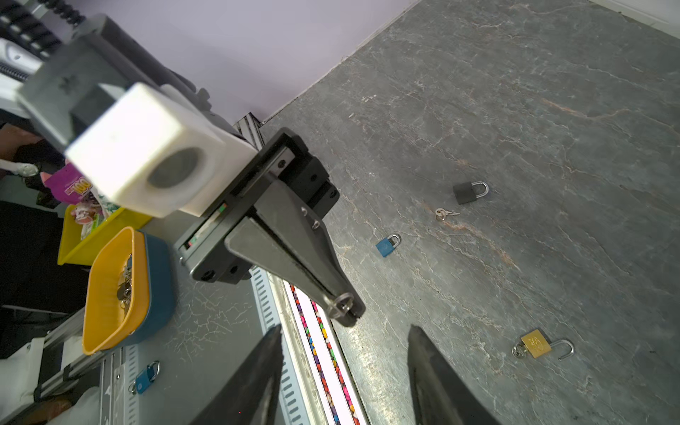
The gripper backs away from the silver key at (442,213) by moving to the left.
For the smaller blue padlock at (386,247) to line up with the gripper, a person would need to move it in this view to the left.
